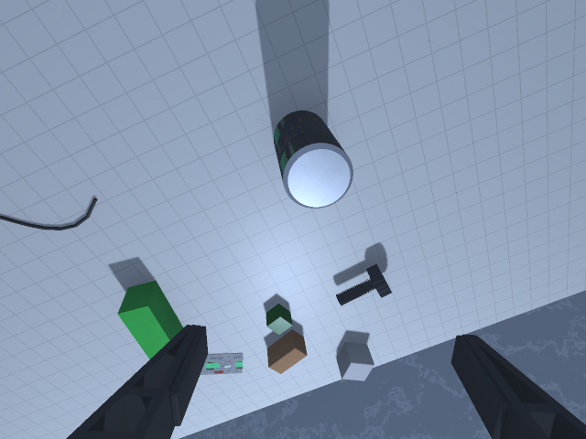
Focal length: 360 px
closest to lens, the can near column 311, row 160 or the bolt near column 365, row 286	the can
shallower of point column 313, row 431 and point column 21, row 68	point column 21, row 68
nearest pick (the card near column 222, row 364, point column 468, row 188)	point column 468, row 188
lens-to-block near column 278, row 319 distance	545 millimeters
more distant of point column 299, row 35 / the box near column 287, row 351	the box near column 287, row 351
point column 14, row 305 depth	505 millimeters
